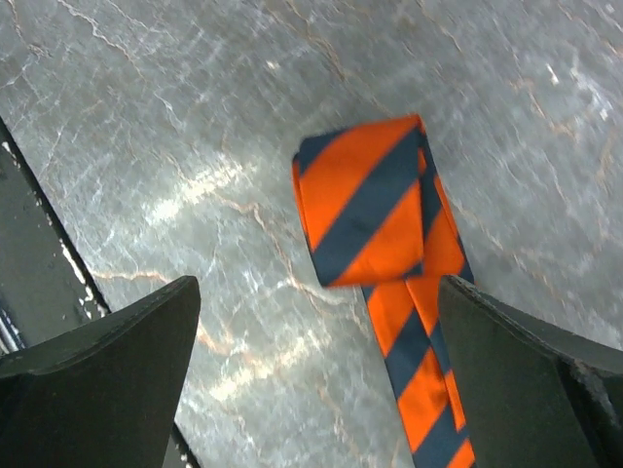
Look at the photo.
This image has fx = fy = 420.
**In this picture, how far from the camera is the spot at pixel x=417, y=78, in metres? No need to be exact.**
About 0.23 metres.

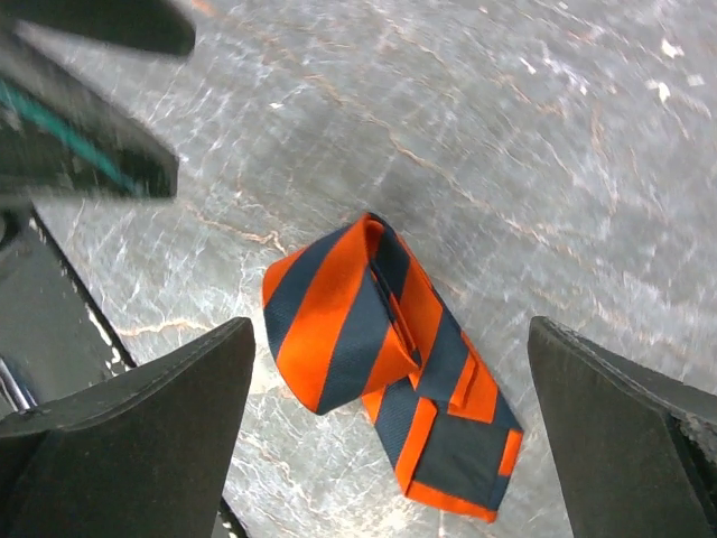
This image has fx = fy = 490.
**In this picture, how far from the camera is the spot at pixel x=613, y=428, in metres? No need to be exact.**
About 0.09 metres.

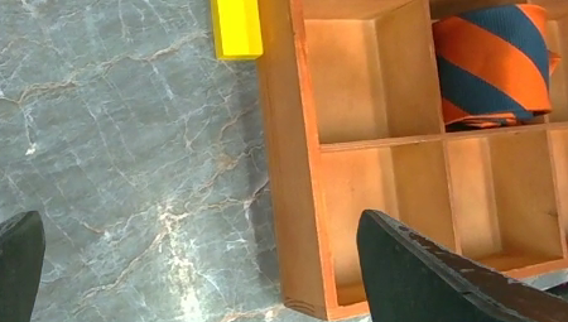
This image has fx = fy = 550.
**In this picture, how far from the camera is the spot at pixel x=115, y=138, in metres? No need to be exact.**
About 0.28 metres.

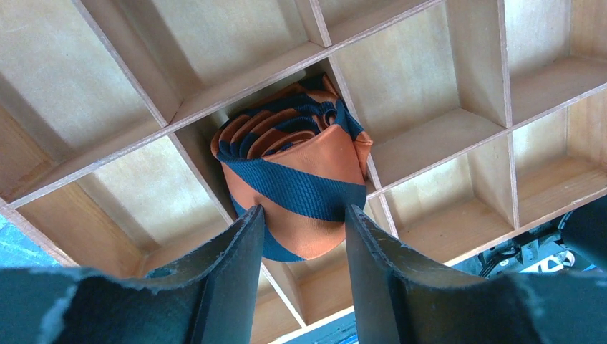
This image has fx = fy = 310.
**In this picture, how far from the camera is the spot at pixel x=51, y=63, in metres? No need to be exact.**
About 0.16 metres.

